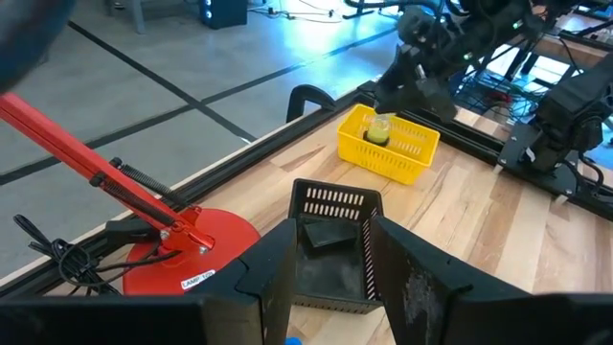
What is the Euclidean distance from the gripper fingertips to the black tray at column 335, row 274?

~270 millimetres

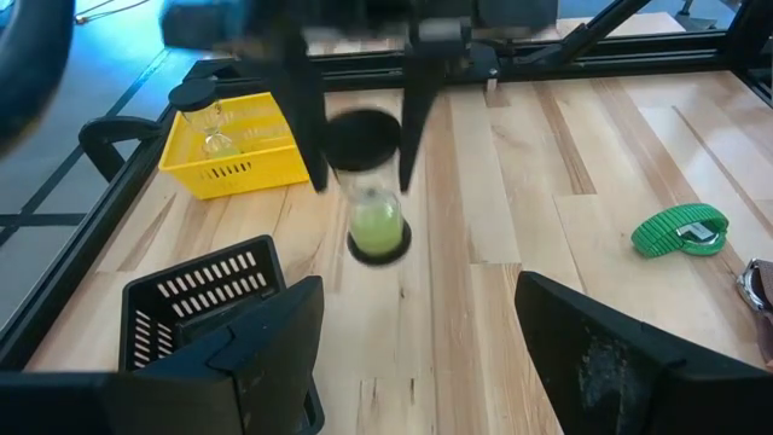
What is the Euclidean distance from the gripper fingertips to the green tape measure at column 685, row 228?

~332 millimetres

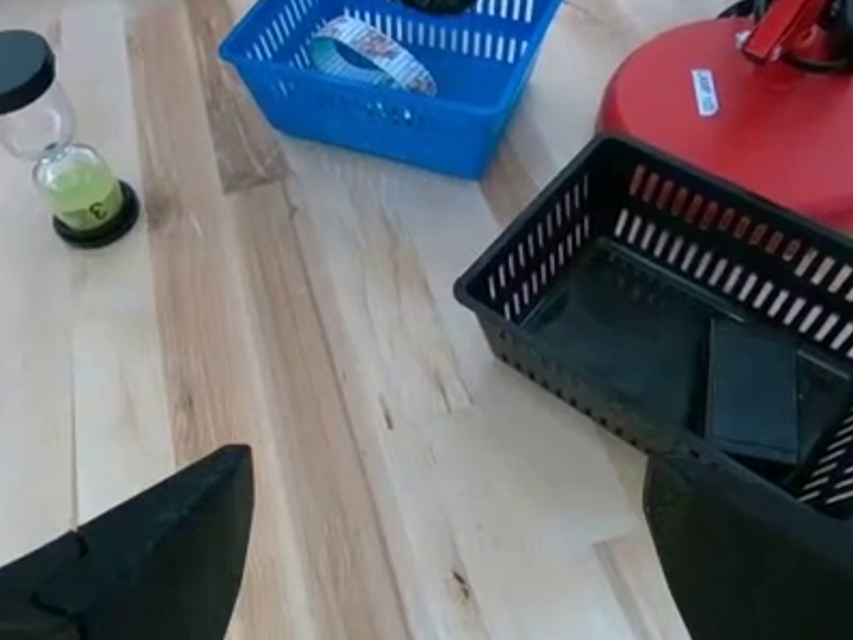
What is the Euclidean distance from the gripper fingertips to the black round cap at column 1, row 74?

~289 millimetres

